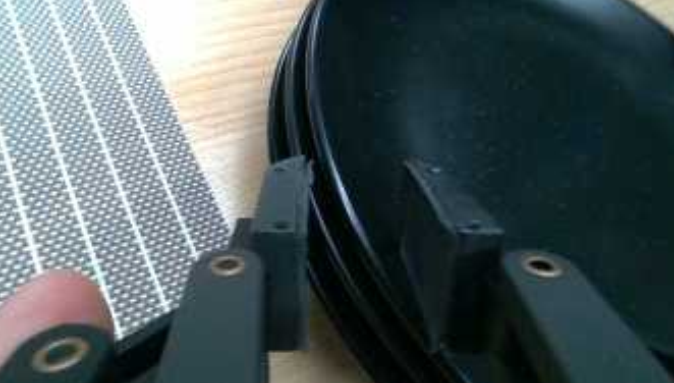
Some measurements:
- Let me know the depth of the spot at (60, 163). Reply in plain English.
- Close to 12.6 cm.
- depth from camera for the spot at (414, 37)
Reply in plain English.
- Roughly 17.5 cm.
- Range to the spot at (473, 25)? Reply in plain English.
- I'd say 19.1 cm.
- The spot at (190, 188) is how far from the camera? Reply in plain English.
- It's about 13.9 cm away.
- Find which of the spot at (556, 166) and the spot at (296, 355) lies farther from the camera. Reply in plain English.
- That's the spot at (556, 166).
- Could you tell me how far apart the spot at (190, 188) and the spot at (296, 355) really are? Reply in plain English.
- ~6.0 cm
